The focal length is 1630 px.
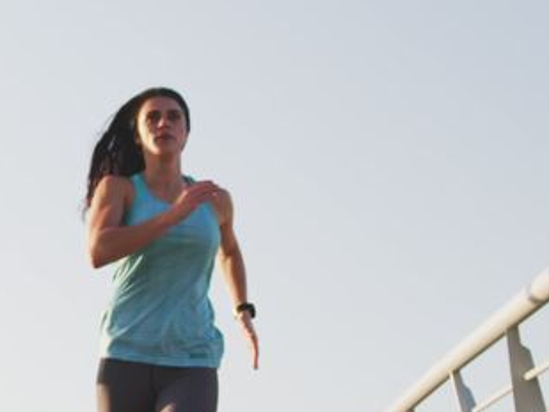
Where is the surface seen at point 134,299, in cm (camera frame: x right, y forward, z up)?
(-43, 497, -29)

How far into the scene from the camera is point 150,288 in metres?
4.95

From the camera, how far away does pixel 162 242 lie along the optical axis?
16.2ft

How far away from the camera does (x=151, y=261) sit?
4.95m

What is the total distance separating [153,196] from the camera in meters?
5.00

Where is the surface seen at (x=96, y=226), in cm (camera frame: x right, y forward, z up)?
(-53, 486, -6)

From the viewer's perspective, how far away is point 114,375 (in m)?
4.91

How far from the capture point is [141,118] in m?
5.06

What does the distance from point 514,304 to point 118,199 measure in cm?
164

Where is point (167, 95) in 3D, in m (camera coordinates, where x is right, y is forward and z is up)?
(-0.34, 5.10, 0.35)

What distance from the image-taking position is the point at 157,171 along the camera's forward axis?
5026 mm

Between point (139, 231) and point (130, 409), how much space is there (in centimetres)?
59

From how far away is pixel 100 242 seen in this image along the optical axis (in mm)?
4795

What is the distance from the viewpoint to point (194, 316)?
4.95m
